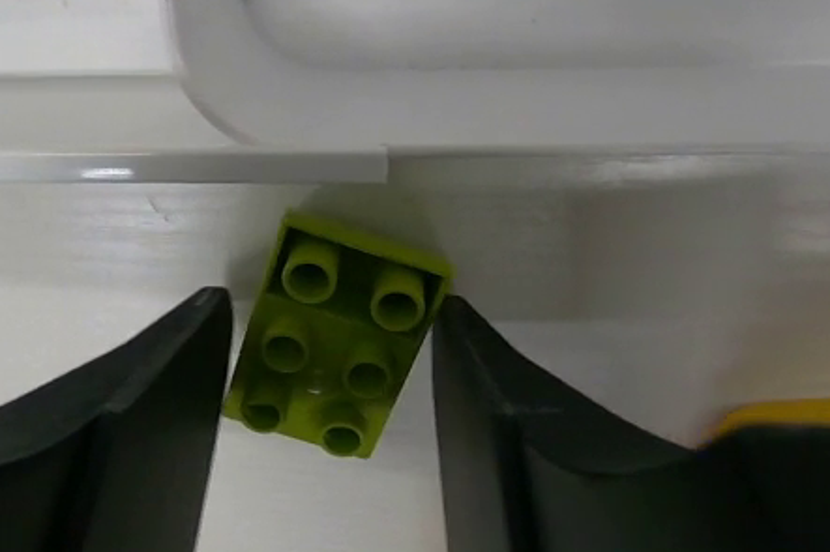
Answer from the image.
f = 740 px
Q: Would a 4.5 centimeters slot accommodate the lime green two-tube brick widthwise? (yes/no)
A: yes
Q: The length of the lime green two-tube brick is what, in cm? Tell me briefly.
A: It's 4.5 centimeters long.
